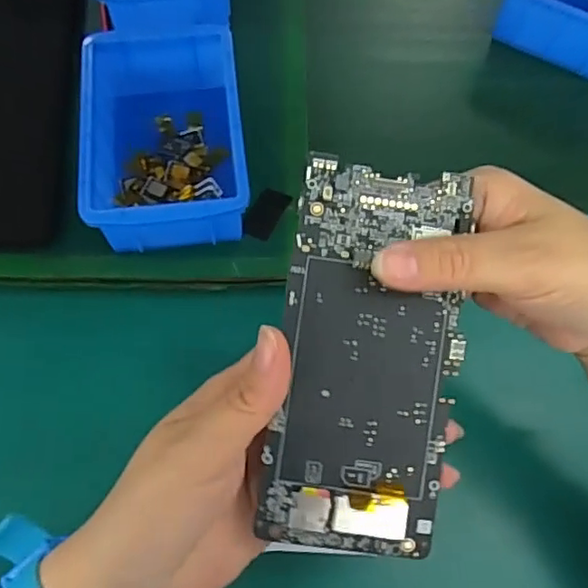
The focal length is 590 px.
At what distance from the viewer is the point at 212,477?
22.1 cm

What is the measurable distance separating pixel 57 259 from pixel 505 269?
286 mm

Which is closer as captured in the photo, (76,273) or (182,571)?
(182,571)

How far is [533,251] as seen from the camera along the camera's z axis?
0.747ft

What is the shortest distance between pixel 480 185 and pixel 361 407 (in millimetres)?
103

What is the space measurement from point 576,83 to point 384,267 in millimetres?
418

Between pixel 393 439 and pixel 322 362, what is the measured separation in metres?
0.04

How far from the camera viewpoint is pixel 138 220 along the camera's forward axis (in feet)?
1.13

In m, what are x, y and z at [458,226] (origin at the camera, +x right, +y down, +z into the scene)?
(0.067, -0.028, 0.244)

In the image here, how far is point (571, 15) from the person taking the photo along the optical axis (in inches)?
18.22

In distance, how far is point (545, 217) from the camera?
23.8 cm

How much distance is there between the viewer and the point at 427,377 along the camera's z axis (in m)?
0.24

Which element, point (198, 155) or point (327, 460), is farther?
point (198, 155)

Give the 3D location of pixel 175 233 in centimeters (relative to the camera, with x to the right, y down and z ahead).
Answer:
(-7.5, -3.8, 37.9)

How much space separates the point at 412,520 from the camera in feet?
0.78

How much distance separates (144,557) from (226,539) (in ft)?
0.12

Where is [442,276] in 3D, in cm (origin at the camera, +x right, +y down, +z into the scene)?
(5.7, -0.7, 22.7)

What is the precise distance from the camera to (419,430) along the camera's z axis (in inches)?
9.52

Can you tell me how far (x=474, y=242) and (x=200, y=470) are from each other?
13.4 centimetres

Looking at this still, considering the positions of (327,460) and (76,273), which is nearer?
(327,460)

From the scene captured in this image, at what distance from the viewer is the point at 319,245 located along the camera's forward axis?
0.792 ft
